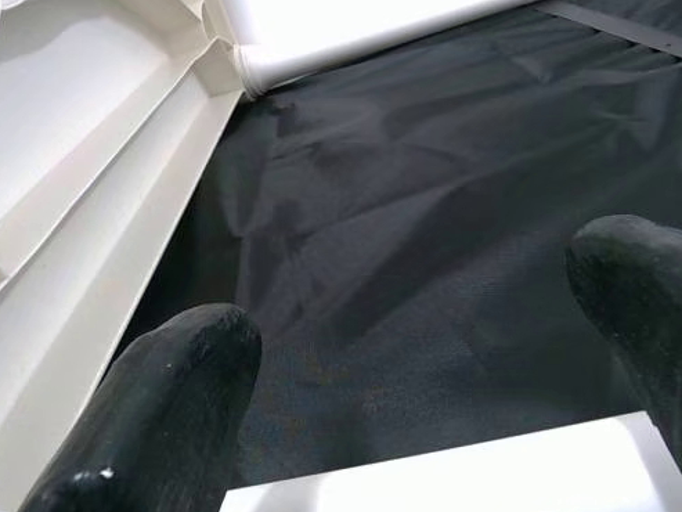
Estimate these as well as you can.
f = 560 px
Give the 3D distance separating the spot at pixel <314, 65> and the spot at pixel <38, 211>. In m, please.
~0.40 m

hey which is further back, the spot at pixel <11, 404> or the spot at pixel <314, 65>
The farther one is the spot at pixel <314, 65>.

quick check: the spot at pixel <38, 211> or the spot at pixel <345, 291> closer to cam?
The spot at pixel <38, 211> is closer to the camera.

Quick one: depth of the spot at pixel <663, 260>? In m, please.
I'd estimate 0.07 m.

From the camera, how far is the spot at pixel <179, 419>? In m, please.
0.07 m, roughly.

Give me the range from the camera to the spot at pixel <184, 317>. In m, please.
Depth: 0.09 m.

